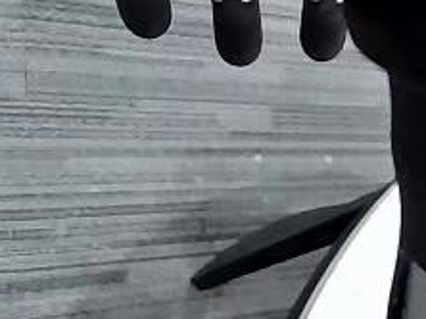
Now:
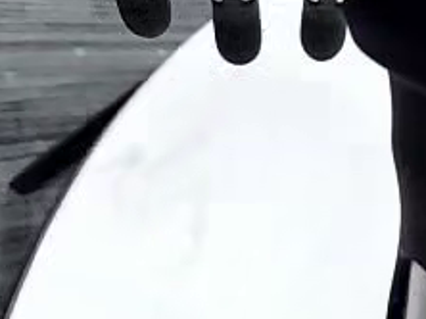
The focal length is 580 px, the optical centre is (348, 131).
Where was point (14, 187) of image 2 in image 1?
[195, 283]
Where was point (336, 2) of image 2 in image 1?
on the gripper
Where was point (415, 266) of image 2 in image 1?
on the gripper
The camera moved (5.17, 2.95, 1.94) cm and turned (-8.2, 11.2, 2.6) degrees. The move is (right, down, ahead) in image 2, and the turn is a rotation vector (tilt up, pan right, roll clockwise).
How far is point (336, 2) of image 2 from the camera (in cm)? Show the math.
In image 1: it moves with the camera, so can't triangulate
Depth ≈ 17.8 cm
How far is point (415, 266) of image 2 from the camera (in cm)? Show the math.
In image 1: it moves with the camera, so can't triangulate
Depth ≈ 7.8 cm
